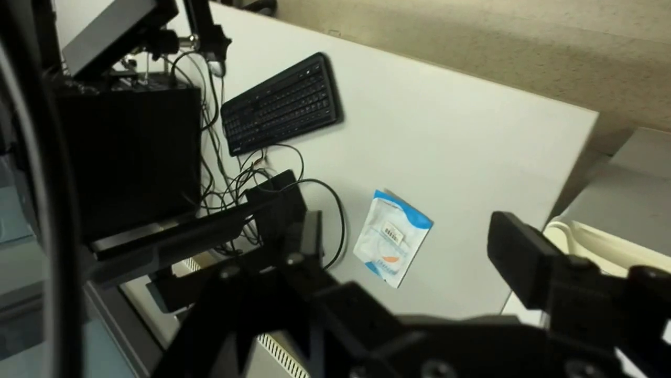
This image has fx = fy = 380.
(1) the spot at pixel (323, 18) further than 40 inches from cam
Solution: Yes
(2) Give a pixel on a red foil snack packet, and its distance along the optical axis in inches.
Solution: No red foil snack packet visible
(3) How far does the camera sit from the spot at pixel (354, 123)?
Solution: Roughly 32.0 inches
